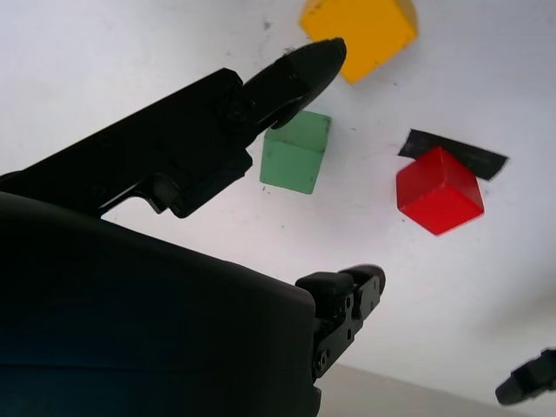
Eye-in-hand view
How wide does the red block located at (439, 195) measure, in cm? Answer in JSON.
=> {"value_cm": 6.5}
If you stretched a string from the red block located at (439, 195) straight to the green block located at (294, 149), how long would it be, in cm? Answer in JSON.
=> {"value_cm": 11.3}
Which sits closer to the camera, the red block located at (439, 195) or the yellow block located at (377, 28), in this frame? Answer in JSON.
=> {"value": "yellow block"}
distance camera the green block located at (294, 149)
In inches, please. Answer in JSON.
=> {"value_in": 10.0}
